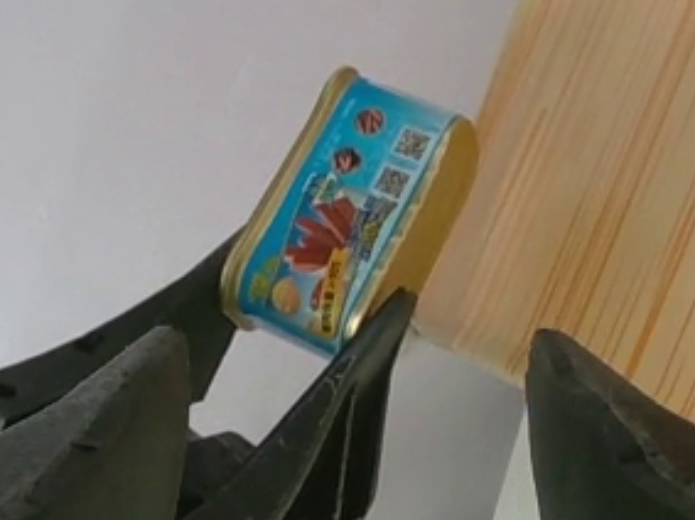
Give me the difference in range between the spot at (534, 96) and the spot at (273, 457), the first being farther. 0.112 m.
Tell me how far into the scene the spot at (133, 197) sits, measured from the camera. 0.813 m.
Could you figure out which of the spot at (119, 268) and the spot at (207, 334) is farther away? The spot at (119, 268).
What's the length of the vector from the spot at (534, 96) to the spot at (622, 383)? 0.286 m.
